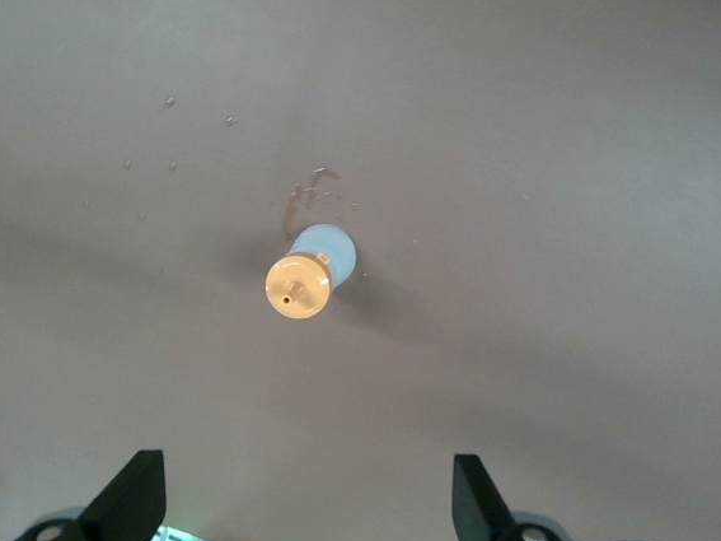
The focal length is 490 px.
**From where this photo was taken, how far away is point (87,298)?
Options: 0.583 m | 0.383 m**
0.583 m

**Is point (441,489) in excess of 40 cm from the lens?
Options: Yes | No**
Yes

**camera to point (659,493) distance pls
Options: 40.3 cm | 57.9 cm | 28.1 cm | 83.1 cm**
57.9 cm

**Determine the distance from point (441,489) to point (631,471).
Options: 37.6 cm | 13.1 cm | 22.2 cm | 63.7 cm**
22.2 cm

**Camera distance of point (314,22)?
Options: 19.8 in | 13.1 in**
19.8 in

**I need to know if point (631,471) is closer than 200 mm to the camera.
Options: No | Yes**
No

